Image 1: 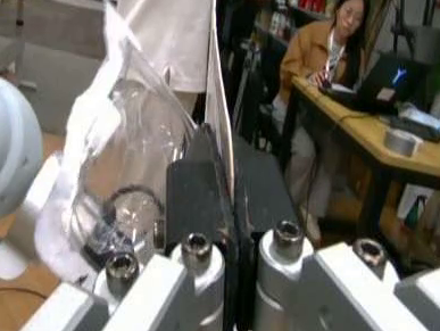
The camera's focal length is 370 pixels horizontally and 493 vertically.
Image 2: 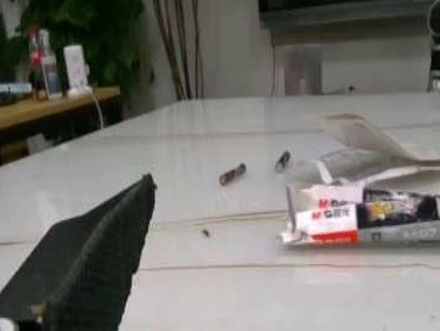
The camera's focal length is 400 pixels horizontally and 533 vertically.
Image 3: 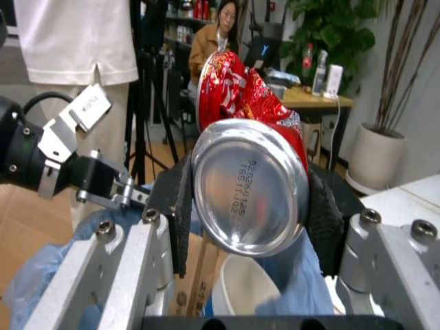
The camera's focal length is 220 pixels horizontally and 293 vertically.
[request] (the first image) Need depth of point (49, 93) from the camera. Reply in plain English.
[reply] Point (49, 93) is at a depth of 3.11 meters.
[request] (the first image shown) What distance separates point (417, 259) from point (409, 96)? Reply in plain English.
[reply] Measured point to point, point (417, 259) and point (409, 96) are 0.89 meters apart.
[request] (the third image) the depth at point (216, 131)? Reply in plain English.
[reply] Point (216, 131) sits 0.11 meters from the camera.
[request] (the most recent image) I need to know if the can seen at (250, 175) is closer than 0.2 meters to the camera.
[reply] yes
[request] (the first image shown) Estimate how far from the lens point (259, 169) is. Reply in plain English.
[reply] Measured from the camera, point (259, 169) is 0.12 meters away.
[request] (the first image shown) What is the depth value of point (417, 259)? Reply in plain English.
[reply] In camera coordinates, point (417, 259) has a depth of 2.45 meters.
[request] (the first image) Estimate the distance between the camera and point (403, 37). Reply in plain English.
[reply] Point (403, 37) appears at a camera distance of 3.36 meters.
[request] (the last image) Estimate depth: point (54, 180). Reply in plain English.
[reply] The estimated depth of point (54, 180) from the camera is 0.21 meters.
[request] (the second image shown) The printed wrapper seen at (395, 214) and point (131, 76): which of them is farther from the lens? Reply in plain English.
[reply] Between point (131, 76) and the printed wrapper seen at (395, 214), the one that lies farther from the camera is point (131, 76).
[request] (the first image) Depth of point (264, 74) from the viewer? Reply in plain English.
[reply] Judging by eye, point (264, 74) is 2.61 meters from the camera.
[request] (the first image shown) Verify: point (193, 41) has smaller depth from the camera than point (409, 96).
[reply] yes
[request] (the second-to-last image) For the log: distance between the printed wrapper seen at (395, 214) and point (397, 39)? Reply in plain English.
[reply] The real-world distance between the printed wrapper seen at (395, 214) and point (397, 39) is approximately 2.28 meters.
